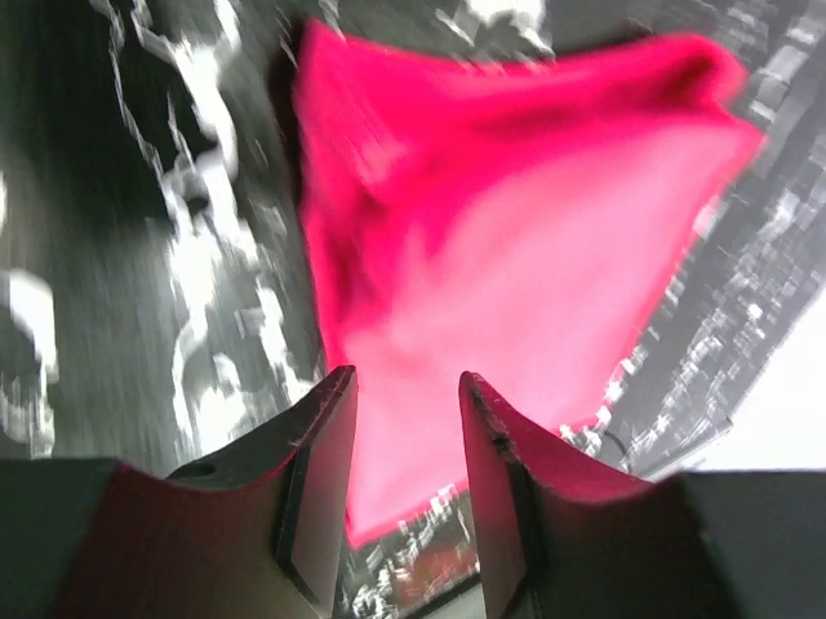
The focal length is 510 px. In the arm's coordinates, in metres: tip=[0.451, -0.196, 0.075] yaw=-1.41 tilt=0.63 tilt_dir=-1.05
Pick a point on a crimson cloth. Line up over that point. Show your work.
Crimson cloth: pixel (500, 213)
Where the gripper would land: (321, 285)
Gap right in the picture ~ 0.065 m
Gap up in the picture ~ 0.021 m
Picture right, in the arm's axes = (cos(yaw), sin(yaw)) = (cos(-1.41), sin(-1.41)) = (0.160, -0.987)
Picture up, in the arm's axes = (-sin(yaw), cos(yaw)) = (0.987, 0.160)
Move = gap right * picture right + gap up * picture up = 0.065 * (0.160, -0.987) + 0.021 * (0.987, 0.160) = (0.031, -0.061) m
Target = tip + move = (0.451, -0.196) + (0.031, -0.061) = (0.482, -0.257) m
Length of the move = sqrt(0.031**2 + (-0.061)**2) = 0.068 m
Lined up already (within 0.02 m)? 0.068 >= 0.02, so no
